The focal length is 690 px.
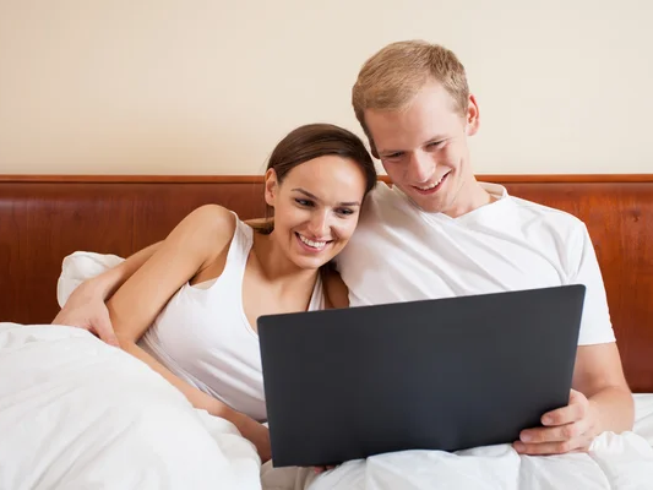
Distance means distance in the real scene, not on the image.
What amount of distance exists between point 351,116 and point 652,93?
847mm

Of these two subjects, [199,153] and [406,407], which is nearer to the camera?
[406,407]

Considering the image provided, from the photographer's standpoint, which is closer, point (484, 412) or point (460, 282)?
point (484, 412)

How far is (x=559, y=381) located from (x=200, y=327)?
27.5 inches

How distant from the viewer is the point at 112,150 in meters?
1.99

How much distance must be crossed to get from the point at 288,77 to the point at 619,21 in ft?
3.06

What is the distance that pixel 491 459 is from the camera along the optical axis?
1.06 meters

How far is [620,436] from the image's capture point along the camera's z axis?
1.17 m

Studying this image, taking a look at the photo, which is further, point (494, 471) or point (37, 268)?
point (37, 268)

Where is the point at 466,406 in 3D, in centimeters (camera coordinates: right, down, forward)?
(22, 25, 107)

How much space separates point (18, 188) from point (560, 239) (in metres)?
1.38

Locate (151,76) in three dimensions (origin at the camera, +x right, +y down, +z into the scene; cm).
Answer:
(-49, -47, 196)

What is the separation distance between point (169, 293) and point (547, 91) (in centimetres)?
119

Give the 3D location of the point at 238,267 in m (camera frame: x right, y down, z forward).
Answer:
(-0.19, 0.05, 1.47)

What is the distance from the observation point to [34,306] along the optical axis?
186 centimetres

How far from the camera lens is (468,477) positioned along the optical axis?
1002 millimetres

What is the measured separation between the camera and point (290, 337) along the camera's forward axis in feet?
3.22

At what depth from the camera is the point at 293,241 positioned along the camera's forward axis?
140 cm

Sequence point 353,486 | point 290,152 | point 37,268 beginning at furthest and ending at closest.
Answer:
point 37,268, point 290,152, point 353,486

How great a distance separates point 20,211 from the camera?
1849 mm

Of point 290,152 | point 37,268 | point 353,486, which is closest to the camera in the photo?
point 353,486

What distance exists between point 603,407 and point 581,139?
0.91 meters

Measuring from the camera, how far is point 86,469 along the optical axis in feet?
2.93
